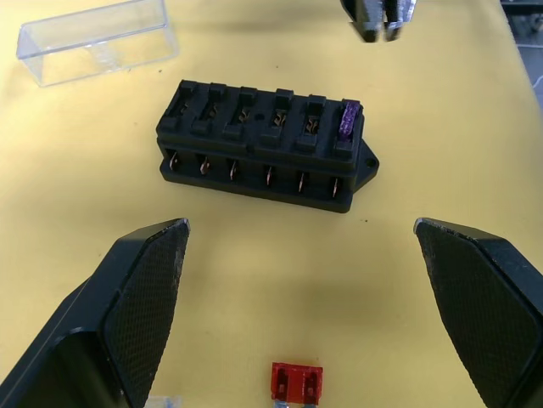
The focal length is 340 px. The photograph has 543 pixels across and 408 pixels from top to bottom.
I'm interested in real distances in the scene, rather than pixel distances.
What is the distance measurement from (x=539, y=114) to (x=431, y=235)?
133 millimetres

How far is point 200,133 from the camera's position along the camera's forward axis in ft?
0.465

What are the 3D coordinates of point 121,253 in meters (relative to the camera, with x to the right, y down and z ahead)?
(-0.032, 0.011, 0.071)

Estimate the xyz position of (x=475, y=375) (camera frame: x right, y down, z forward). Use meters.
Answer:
(0.045, 0.038, 0.072)

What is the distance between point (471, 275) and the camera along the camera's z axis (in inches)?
2.91

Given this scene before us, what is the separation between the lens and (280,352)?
0.408 feet

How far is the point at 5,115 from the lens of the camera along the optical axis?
0.648 feet

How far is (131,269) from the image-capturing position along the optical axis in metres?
0.066

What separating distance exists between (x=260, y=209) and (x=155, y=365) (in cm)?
9.1

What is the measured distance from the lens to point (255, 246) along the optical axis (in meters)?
0.147

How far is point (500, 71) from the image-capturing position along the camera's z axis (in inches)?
7.43

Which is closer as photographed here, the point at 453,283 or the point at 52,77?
the point at 453,283

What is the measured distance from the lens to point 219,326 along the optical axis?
13.1 centimetres

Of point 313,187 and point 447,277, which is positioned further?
point 313,187

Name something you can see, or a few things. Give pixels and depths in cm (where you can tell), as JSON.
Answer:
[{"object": "fuse box", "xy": [265, 143], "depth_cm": 13.8}, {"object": "clear cover", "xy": [98, 40]}, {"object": "purple fuse", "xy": [348, 121], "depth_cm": 13.6}, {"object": "red fuse", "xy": [297, 381], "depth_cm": 11.5}]

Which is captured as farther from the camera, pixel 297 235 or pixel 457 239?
pixel 297 235

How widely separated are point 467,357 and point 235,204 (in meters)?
0.111

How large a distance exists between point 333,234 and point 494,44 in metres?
0.164
